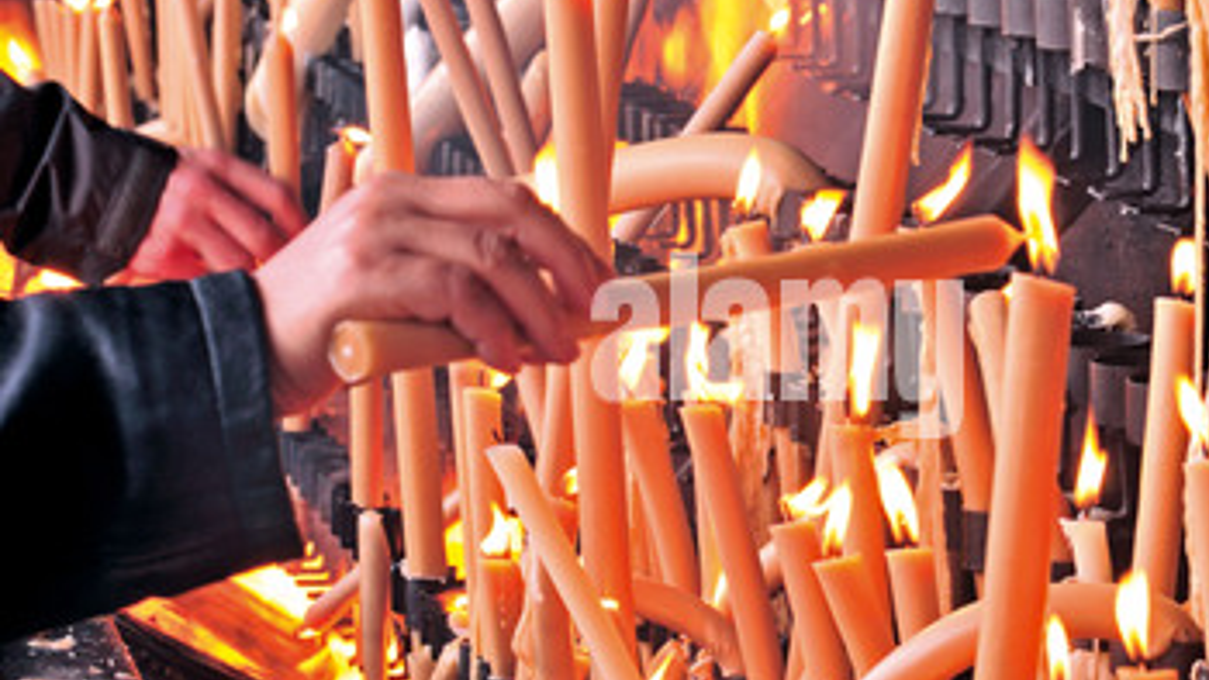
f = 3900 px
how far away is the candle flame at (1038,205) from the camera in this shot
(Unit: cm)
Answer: The camera is 180.8 cm from the candle flame at (1038,205).
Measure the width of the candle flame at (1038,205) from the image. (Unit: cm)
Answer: About 1.5 cm, judging by the image.
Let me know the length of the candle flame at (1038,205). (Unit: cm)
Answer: Probably 6.1 cm.
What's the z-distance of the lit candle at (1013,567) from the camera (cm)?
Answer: The depth is 156.9 cm.
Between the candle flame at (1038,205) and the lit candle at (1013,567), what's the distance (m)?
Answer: About 0.287 m.
